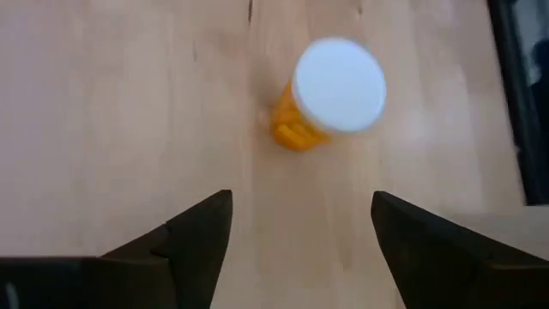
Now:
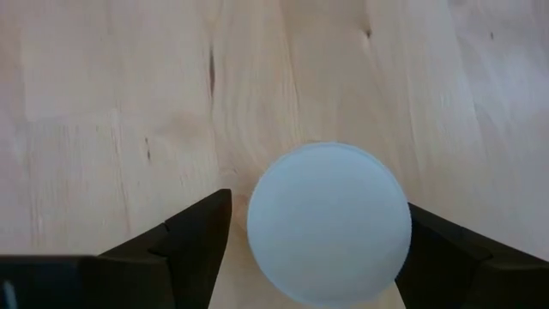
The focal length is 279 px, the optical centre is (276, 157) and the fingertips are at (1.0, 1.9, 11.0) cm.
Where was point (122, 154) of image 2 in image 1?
[173, 50]
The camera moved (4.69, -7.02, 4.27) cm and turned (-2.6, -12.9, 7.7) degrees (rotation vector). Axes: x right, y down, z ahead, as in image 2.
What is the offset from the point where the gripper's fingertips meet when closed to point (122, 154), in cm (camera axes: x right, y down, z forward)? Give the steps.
Match in image 1: (173, 50)
Lens distortion: small
Corrected for the turn = (173, 50) rotated by (2.6, 12.9, -7.7) degrees = (225, 52)
Shift in x = 225 − 122 = 103 px
Pixels from centre = 225 − 276 = -51 px
Depth = (focal length × move right − pixels from centre × move ahead) / shift = (279 × 4.69 − (-51) × 4.27) / 103 = (1308.51 − (-217.77)) / 103 = 1526.28 / 103 = 14.8 cm
Right of the camera = (x − centre x) × depth / focal length = (122 − 276) × 14.8 / 279 = -8.2 cm
Down from the camera = (y − centre y) × depth / focal length = (154 − 157) × 14.8 / 279 = -0.2 cm
Offset = (right, down, depth) − fingertips = (-8.2, -0.2, 14.8) − (1.0, 1.9, 11.0) = (-9.2, -2.1, 3.8) cm
Between the fingers? no
